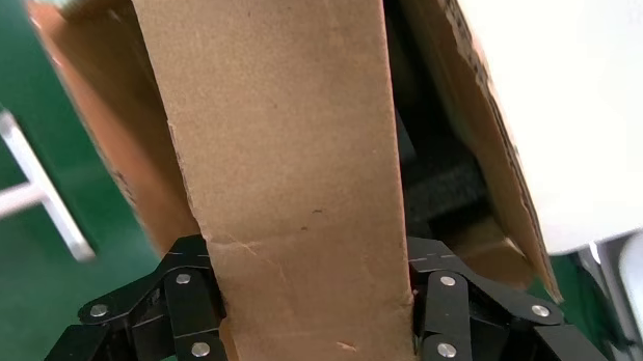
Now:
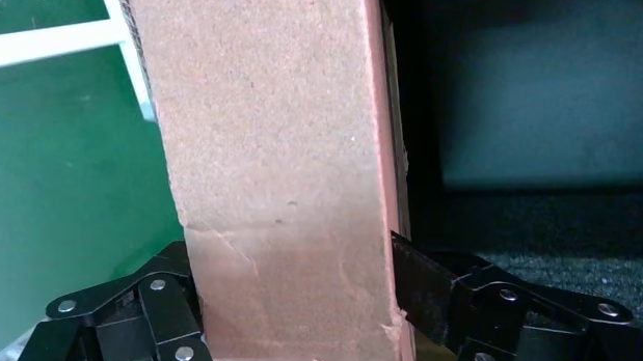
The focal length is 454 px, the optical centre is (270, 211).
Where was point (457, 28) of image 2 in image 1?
hidden
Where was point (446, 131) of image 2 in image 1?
hidden
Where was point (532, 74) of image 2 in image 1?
hidden
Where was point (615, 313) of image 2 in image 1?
on the gripper
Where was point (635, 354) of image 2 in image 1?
on the gripper
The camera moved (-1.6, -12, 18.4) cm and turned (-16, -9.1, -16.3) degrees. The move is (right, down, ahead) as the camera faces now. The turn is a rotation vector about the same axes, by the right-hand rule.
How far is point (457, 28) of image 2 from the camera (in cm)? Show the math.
In image 1: hidden, so can't triangulate
Depth by eye ≈ 31.5 cm
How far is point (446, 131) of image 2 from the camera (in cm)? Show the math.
In image 1: hidden, so can't triangulate
Depth by eye ≈ 35.5 cm
